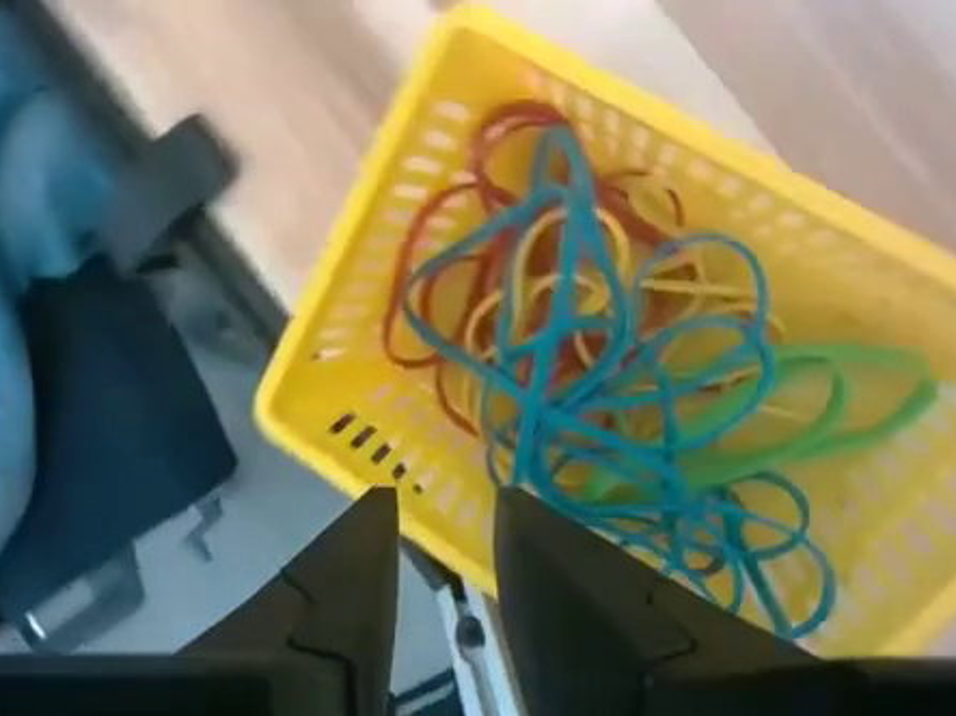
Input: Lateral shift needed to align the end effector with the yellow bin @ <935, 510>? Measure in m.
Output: 0.11 meters to the right
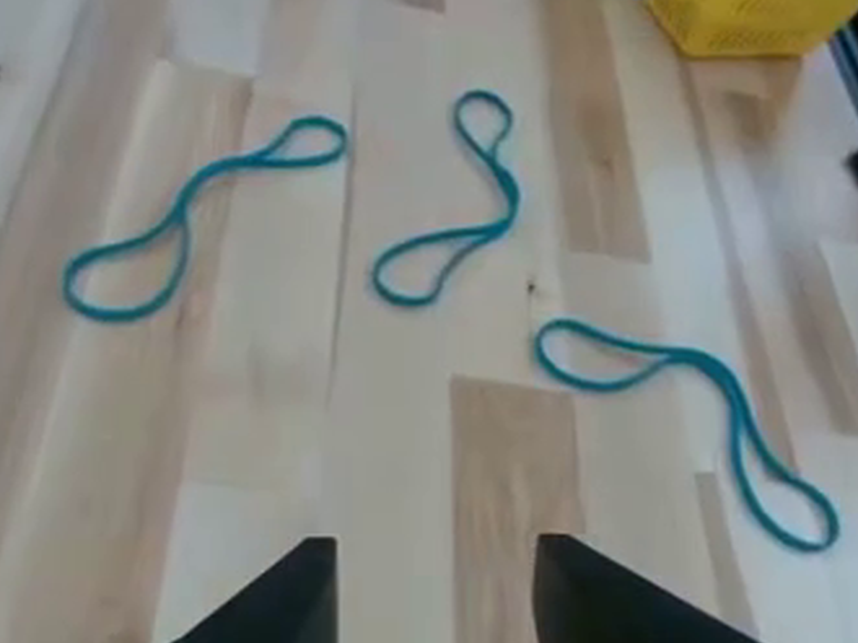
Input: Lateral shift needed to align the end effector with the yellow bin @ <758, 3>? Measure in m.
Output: 0.18 meters to the right
